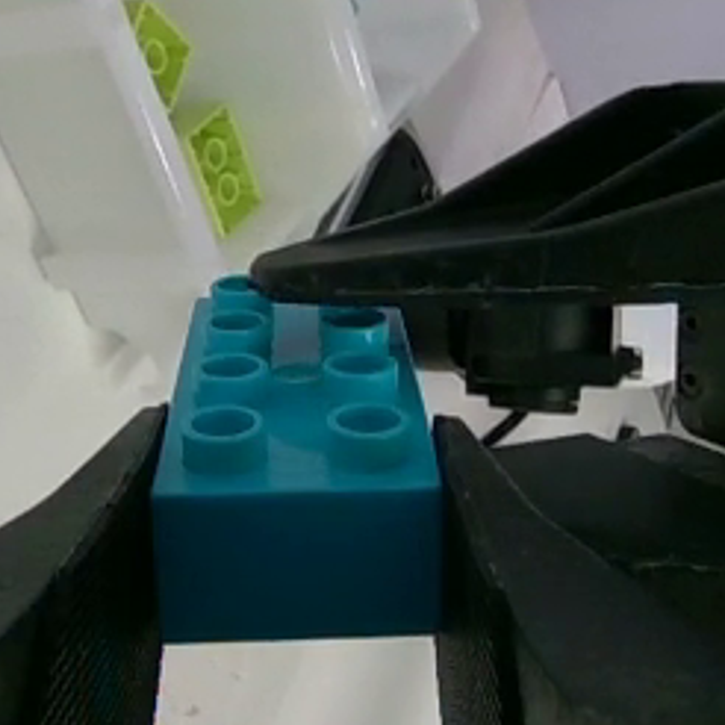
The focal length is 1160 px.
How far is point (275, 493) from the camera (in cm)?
11.3
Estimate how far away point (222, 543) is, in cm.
11.3
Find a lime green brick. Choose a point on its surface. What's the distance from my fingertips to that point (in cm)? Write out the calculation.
Where the fingertips would meet: at (303, 430), depth: about 14.9 cm
Lime green brick: at (172, 48), depth: about 44.8 cm
Forward = object depth - fingertip depth = 44.8 - 14.9 = 29.9 cm
Right of the fingertips: about -6.3 cm
Down from the fingertips: about -11.2 cm
Straight-line distance = sqrt(forward^2 + right^2 + down^2) = sqrt(29.9^2 + (-6.3)^2 + (-11.2)^2) = 32.5 cm
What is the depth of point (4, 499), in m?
0.403
